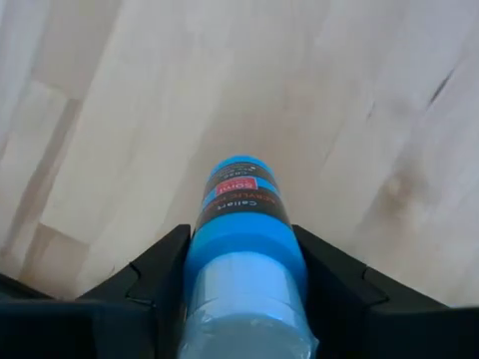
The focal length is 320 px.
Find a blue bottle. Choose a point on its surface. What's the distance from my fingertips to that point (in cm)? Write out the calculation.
Where the fingertips would meet: pixel (235, 239), depth ≈ 11.0 cm
Blue bottle: pixel (245, 268), depth ≈ 7.1 cm
Ahead = object depth - fingertip depth = 7.1 - 11.0 = -3.9 cm
Right of the fingertips ≈ -0.1 cm
Down from the fingertips ≈ 0.0 cm
Distance = √(ahead² + right² + down²) = √((-3.9)² + (-0.1)² + 0.0²) = 3.9 cm
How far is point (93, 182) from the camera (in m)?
0.26
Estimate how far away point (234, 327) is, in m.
0.06
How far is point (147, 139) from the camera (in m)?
0.25
